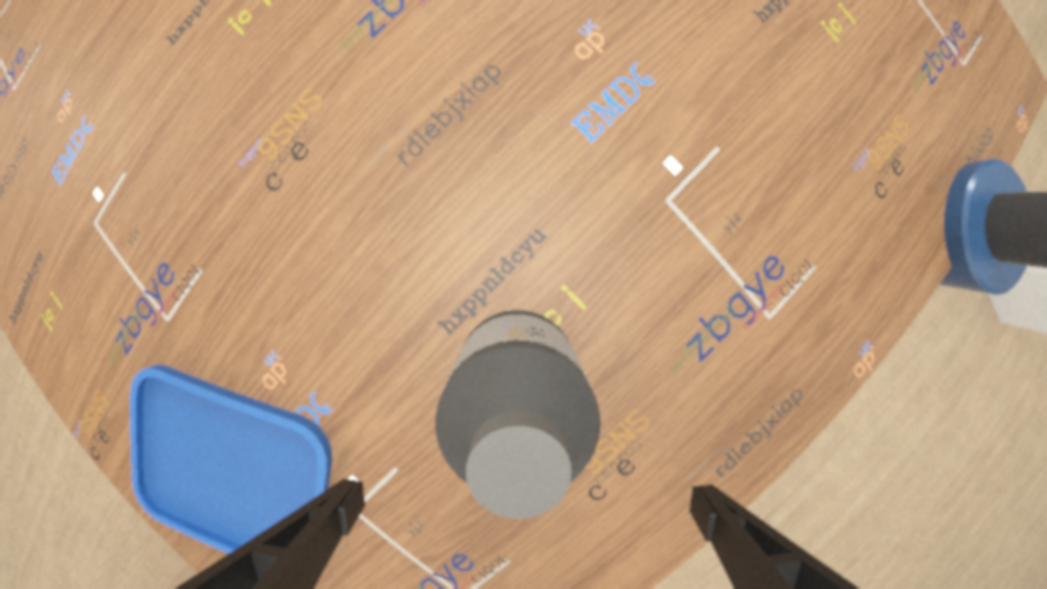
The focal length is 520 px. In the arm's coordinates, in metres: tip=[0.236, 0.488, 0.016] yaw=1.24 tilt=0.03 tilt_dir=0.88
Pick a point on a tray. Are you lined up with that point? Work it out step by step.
Tray: at (220, 458)
Where the gripper would land: (526, 489)
Error right in the picture ≈ -0.178 m
Error up in the picture ≈ -0.057 m, ignoring height (the point only appears above the landing spot because of the viewpoint)
Picture right, in the arm's axes = (cos(yaw), sin(yaw)) = (cos(1.24), sin(1.24)) = (0.325, 0.946)
Picture up, in the arm's axes = (-sin(yaw), cos(yaw)) = (-0.946, 0.325)
Move = error right × picture right + error up × picture up = -0.178 × (0.325, 0.946) + (-0.057) × (-0.946, 0.325) = (-0.004, -0.187) m
New position = tip + move = (0.236, 0.488) + (-0.004, -0.187) = (0.232, 0.301) m
Distance to move = √((-0.004)² + (-0.187)²) = 0.187 m
Lined up (within 0.02 m)? 0.187 ≥ 0.02, so no
